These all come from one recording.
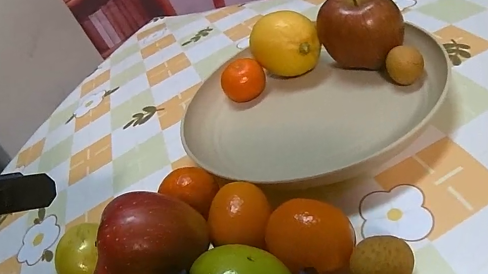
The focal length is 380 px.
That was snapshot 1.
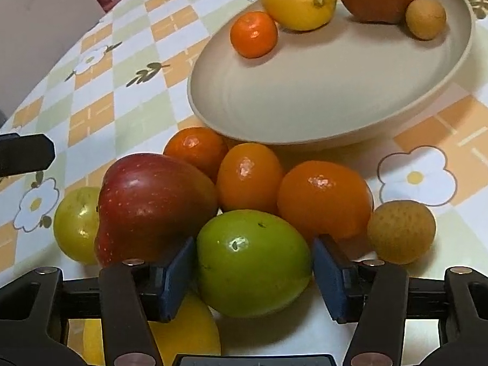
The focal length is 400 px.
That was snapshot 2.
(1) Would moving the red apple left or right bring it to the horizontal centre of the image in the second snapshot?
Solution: right
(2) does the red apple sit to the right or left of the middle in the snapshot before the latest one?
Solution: left
